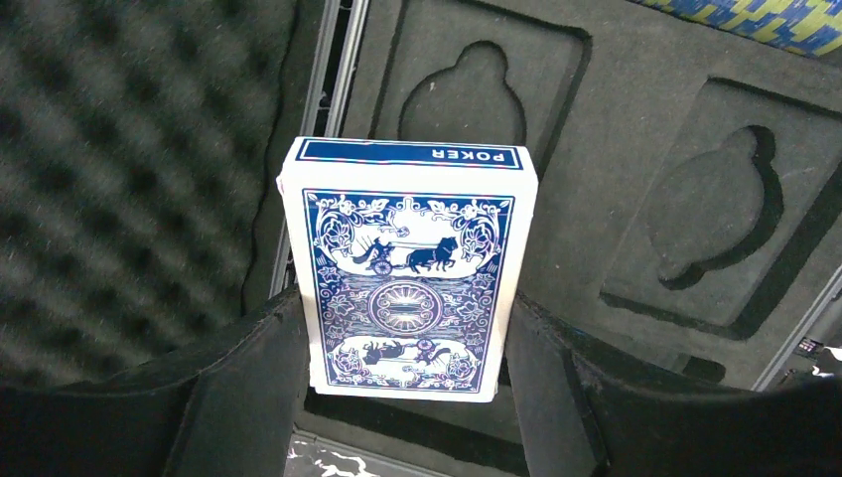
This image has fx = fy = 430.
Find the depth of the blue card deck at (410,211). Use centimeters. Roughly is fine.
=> 11
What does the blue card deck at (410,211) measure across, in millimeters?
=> 63
